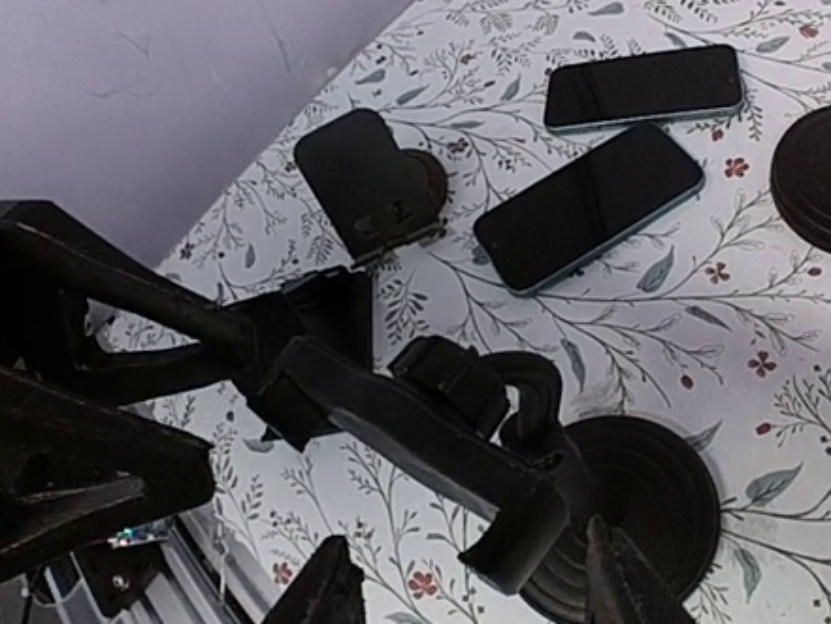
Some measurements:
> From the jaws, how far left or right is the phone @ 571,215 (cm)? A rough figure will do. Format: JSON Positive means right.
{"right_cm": 7}
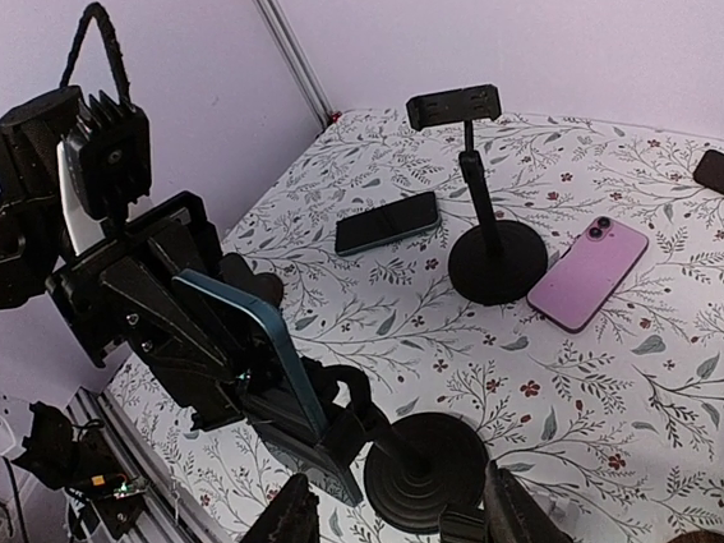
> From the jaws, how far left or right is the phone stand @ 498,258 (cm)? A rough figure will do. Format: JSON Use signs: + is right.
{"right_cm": 11}
